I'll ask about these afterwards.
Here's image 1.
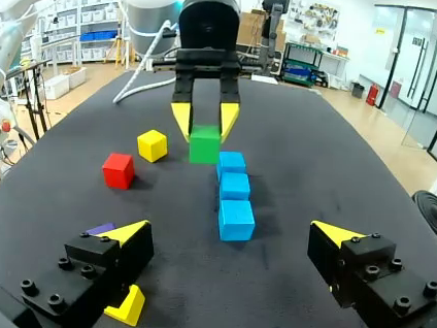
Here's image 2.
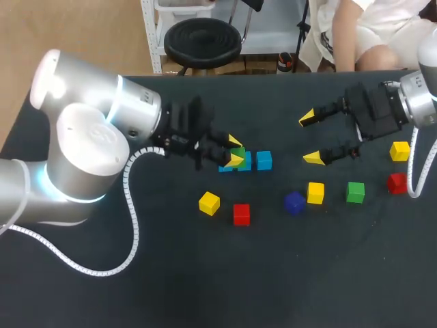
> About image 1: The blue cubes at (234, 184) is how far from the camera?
9.2 inches
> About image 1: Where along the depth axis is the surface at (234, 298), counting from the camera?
6.3 inches
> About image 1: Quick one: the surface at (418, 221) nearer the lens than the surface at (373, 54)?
yes
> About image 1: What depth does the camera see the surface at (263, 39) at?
88.5 inches
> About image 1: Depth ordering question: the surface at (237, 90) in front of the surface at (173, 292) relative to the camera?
no
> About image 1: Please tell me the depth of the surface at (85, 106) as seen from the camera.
16.5 inches
